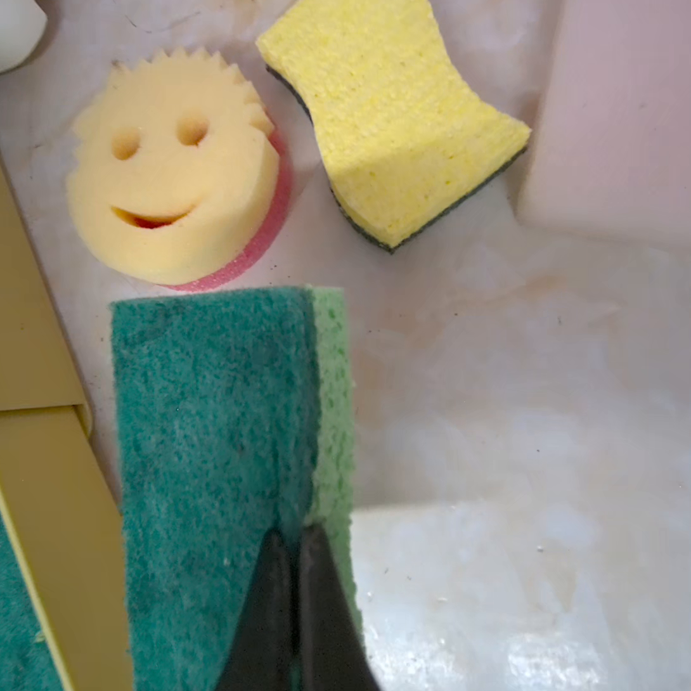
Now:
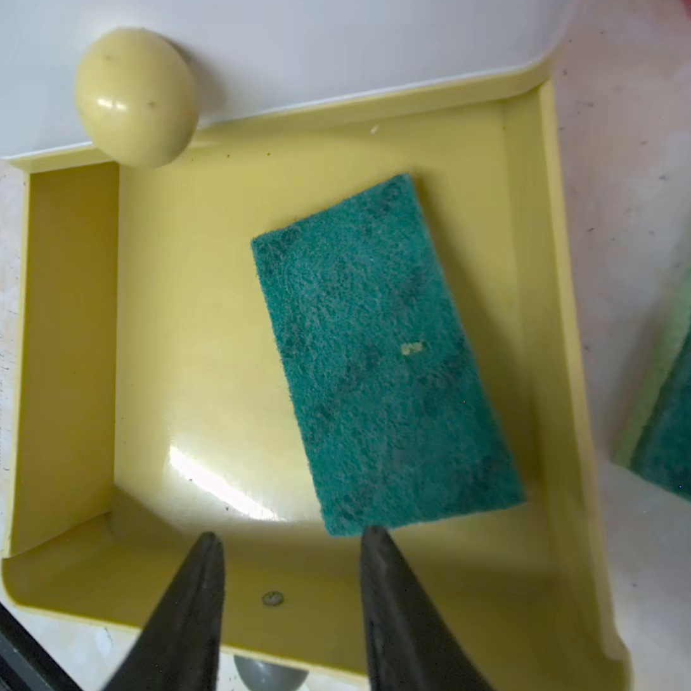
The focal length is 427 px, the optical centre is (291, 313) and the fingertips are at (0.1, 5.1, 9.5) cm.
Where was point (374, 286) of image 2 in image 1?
[7, 591]
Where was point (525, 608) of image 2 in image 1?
out of view
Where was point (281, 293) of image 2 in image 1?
out of view
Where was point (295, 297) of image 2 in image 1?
out of view
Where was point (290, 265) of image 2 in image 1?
out of view
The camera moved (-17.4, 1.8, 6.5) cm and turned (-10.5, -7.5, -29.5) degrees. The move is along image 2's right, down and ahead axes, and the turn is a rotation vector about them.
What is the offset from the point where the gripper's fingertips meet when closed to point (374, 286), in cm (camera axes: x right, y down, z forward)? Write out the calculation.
In image 1: (7, 591)
Lens distortion: small
Without the rotation = (7, 591) rotated by (10.5, 7.5, 29.5) degrees = (29, 343)
Parallax in x = 29 - 374 = -345 px
Pixels from centre = 29 - 291 = -262 px
Depth = (focal length * move right - pixels from centre * move ahead) / parallax = (427 * (-17.4) - (-262) * 6.5) / (-345) = (-7429.8 - (-1703)) / (-345) = -5726.8 / (-345) = 16.6 cm
Right of the camera = (x - centre x) * depth / focal length = (374 - 291) * 16.6 / 427 = 3.2 cm
Down from the camera = (y - centre y) * depth / focal length = (286 - 313) * 16.6 / 427 = -1.0 cm
Offset = (right, down, depth) - fingertips = (3.2, -1.0, 16.6) - (0.1, 5.1, 9.5) = (3.1, -6.1, 7.1) cm
Would the fingertips close on that exact spot? no
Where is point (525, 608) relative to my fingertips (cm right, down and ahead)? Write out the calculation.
In image 1: out of view, so can't triangulate
Estimated depth ~ 14.9 cm
Right of the camera ~ 8.2 cm
Down from the camera ~ 9.6 cm
Offset = (right, down, depth) - fingertips = (8.2, 9.6, 14.9) - (0.1, 5.1, 9.5) = (8.1, 4.5, 5.4) cm
Would the fingertips close on that exact spot? no
